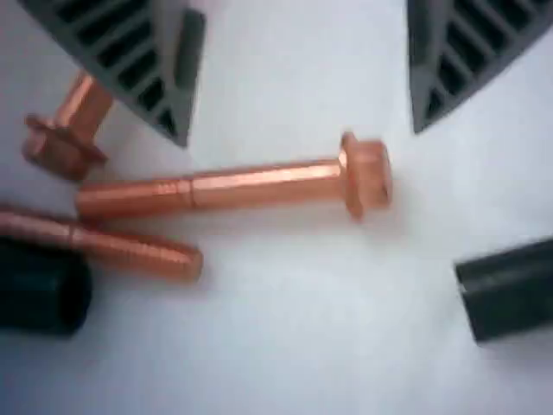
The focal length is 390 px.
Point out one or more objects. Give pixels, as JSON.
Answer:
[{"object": "white sheet", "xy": [285, 364]}, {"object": "outer sleeve", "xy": [510, 295]}]

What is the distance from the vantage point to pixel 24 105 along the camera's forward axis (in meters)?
0.18

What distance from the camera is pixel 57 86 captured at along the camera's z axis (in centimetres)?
18.0

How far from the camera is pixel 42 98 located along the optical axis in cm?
18.0

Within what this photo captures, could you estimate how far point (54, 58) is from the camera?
0.587ft
